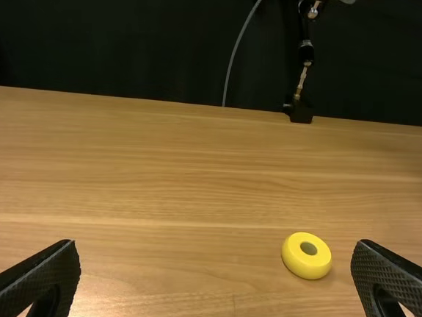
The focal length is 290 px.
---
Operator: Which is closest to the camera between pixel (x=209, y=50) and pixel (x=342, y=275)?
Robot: pixel (x=342, y=275)
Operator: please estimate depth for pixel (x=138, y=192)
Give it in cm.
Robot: approx. 34.6 cm
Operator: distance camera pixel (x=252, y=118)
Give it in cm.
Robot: approx. 59.0 cm
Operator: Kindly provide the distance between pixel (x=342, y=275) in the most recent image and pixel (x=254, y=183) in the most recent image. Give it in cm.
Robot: approx. 15.7 cm
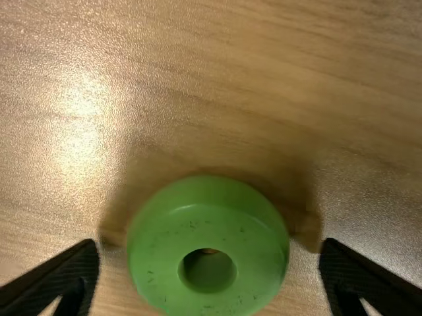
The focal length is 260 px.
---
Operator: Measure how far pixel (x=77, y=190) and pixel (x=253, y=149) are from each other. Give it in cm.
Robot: approx. 6.3 cm
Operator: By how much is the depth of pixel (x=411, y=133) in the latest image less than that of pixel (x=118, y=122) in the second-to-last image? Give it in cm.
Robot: 41.0 cm
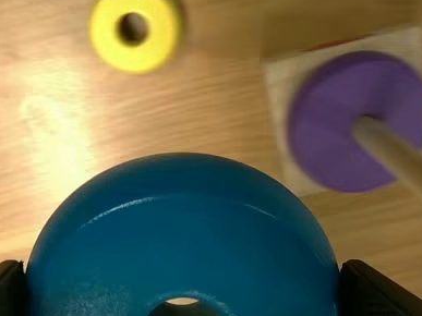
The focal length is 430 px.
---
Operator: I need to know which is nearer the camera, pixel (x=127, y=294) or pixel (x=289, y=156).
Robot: pixel (x=127, y=294)
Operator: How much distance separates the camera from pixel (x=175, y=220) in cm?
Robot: approx. 7.8 cm
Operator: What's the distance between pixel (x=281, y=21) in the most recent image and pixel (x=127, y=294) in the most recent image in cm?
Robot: approx. 19.6 cm
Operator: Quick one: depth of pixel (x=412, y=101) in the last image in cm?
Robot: approx. 22.4 cm
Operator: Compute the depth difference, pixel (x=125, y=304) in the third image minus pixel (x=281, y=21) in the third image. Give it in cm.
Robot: approx. -15.7 cm
